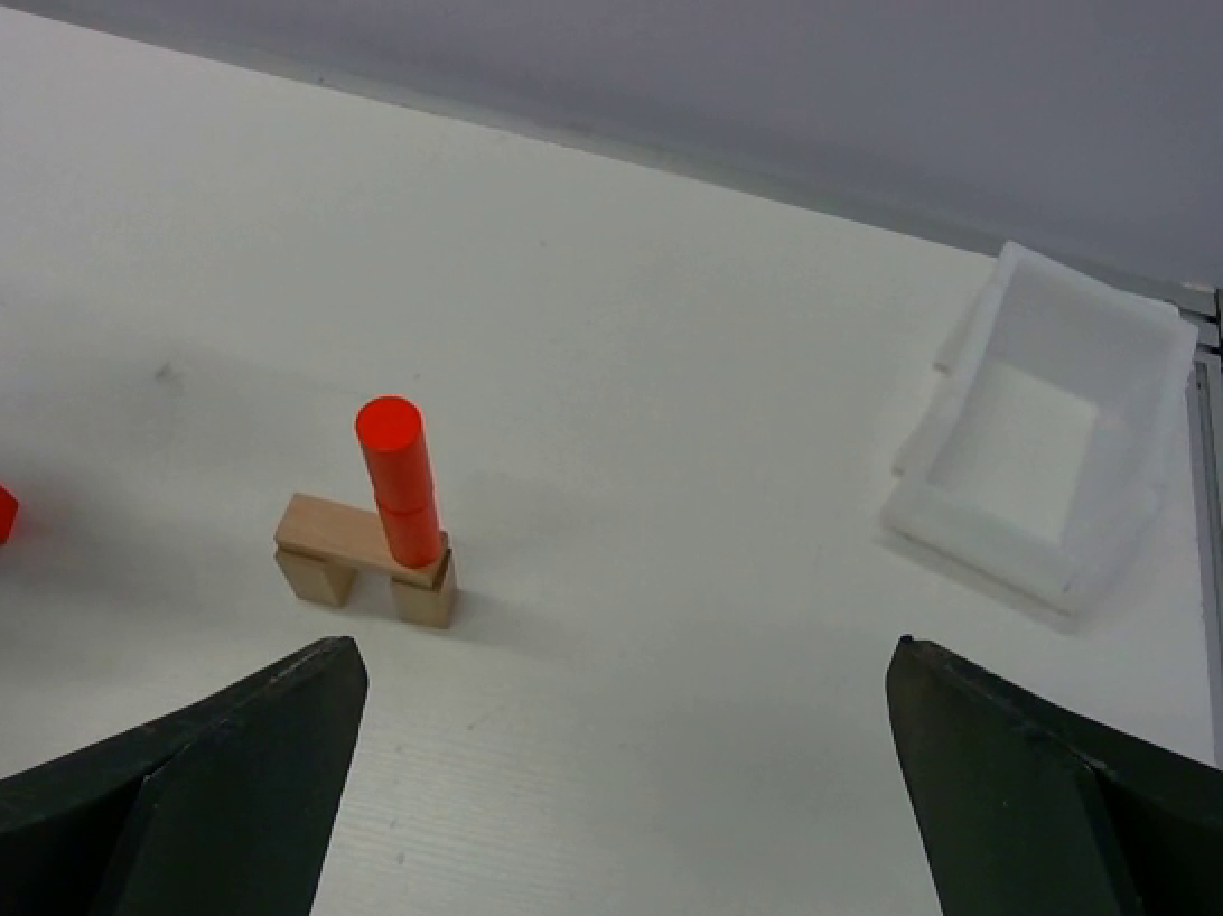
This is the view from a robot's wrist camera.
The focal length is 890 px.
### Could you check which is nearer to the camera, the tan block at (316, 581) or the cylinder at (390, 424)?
the cylinder

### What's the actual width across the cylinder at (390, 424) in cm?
2.2 cm

